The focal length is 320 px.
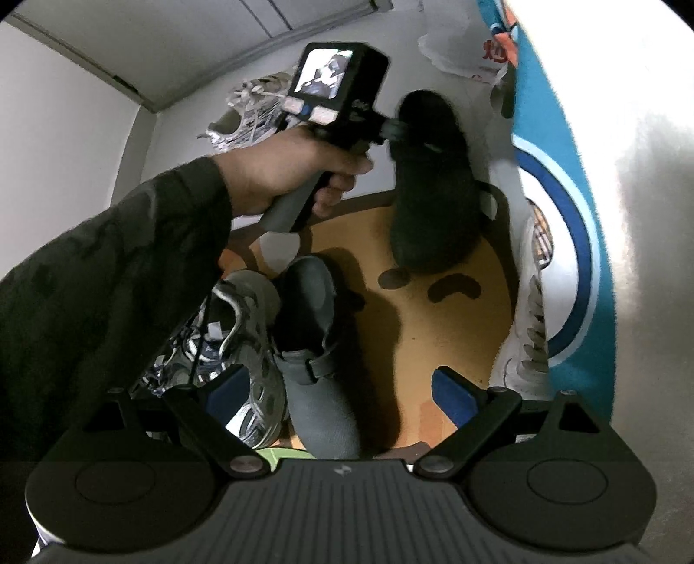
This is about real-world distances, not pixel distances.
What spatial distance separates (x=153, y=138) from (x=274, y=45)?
44.1 centimetres

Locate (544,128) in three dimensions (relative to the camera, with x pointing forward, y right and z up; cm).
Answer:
(11.5, 9.6, 7.8)

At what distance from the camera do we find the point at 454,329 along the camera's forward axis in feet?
1.273

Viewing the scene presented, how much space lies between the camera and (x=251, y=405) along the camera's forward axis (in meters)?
0.388

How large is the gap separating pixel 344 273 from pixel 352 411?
19.0 cm

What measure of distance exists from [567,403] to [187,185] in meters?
0.237

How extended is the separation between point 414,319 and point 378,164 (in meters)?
0.241

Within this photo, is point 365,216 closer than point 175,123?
Yes

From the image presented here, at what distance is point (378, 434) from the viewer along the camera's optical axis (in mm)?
404

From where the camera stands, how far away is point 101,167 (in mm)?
610

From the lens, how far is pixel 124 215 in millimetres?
173

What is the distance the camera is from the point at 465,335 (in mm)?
381

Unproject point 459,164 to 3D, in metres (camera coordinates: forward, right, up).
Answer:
(0.360, 0.146, 0.161)

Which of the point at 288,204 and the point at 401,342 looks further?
the point at 401,342

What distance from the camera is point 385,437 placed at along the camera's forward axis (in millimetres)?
401

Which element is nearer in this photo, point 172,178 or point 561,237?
point 561,237

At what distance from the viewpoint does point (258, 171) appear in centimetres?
22.0

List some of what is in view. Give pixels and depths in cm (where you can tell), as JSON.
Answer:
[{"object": "white patterned sneaker", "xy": [252, 113], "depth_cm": 48.0}, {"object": "orange mat", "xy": [443, 330], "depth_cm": 39.3}, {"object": "grey mesh sneaker", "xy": [243, 347]}, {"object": "grey slipper", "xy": [317, 347]}]
